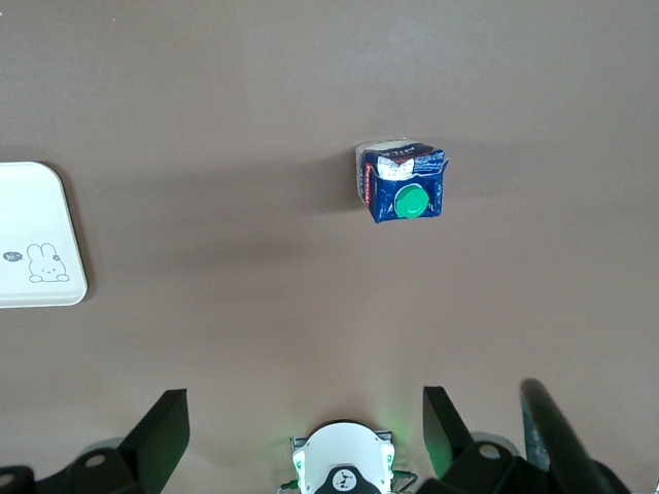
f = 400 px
1. Gripper-to-carton near (403, 186) alignment offset, please.
A) 8 cm to the left, 9 cm up
B) 8 cm to the right, 9 cm down
C) 8 cm to the left, 9 cm down
D) 8 cm to the right, 9 cm up
D
2. fingertips to the carton near (403, 186), forward component along the gripper's axis only?
A) 148 cm
B) 23 cm
C) 42 cm
D) 79 cm
B
